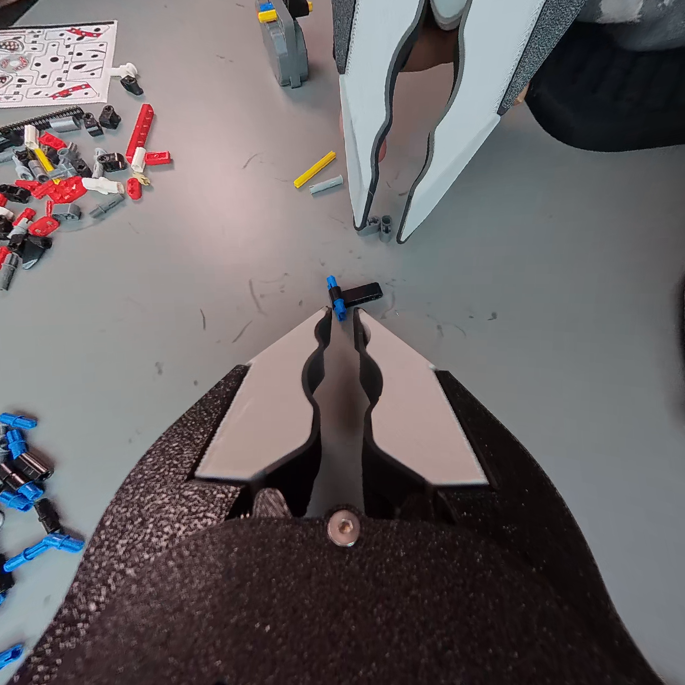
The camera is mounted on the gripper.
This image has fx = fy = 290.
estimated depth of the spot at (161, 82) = 23 centimeters.
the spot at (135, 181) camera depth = 20 centimeters.
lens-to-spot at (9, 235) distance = 18 centimeters.
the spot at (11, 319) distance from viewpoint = 17 centimeters.
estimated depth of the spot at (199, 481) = 6 centimeters.
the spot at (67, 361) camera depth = 16 centimeters.
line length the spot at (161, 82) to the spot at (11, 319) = 21 centimeters.
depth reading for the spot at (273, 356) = 10 centimeters.
